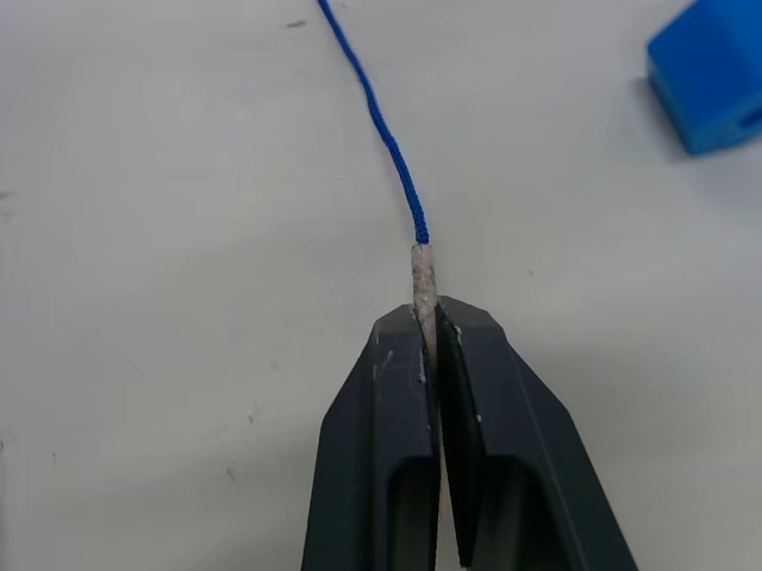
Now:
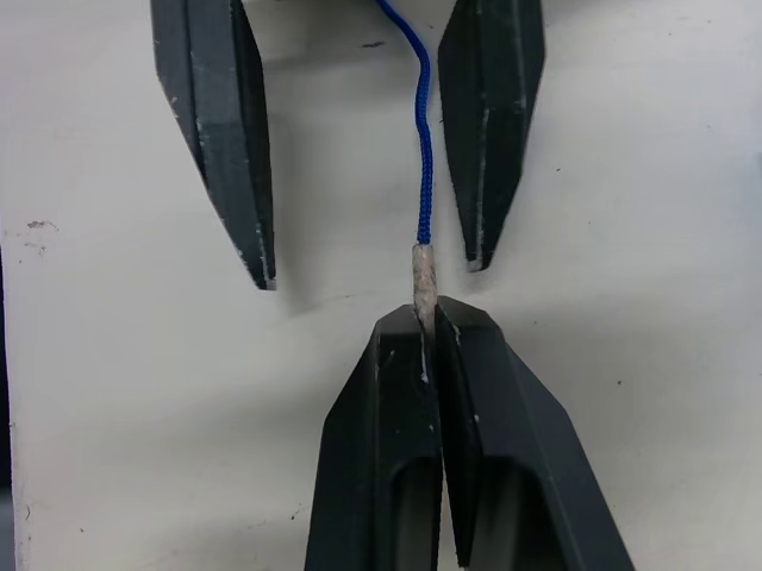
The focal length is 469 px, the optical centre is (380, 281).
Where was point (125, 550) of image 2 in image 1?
[105, 468]
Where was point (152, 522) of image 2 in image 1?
[129, 441]
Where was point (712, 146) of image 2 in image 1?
[591, 84]
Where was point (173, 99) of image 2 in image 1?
moved
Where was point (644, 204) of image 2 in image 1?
[540, 132]
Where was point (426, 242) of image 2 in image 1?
moved
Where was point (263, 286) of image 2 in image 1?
moved
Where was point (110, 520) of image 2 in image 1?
[89, 444]
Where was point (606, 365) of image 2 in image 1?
[521, 262]
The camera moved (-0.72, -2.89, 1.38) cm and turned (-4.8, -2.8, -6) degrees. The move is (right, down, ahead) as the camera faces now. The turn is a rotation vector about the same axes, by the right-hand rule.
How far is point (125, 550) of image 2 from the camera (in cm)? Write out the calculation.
Match in image 1: (105, 468)
Lens distortion: small
Without the rotation = (105, 468) rotated by (4.8, 2.8, 6) degrees = (127, 393)
Parallax in y = 393 - 550 = -157 px
Pixels from centre = 393 - 281 = 112 px
Depth = (focal length × move down - pixels from centre × move ahead) / parallax = (469 × (-2.89) - 112 × 1.38) / (-157) = (-1355.41 - 154.56) / (-157) = -1509.97 / (-157) = 9.6 cm
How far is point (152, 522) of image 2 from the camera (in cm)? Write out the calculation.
Match in image 1: (129, 441)
Lens distortion: small
Without the rotation = (129, 441) rotated by (4.8, 2.8, 6) degrees = (150, 371)
Parallax in y = 371 - 522 = -151 px
Pixels from centre = 371 - 281 = 90 px
Depth = (focal length × move down - pixels from centre × move ahead) / parallax = (469 × (-2.89) - 90 × 1.38) / (-151) = (-1355.41 - 124.2) / (-151) = -1479.61 / (-151) = 9.8 cm
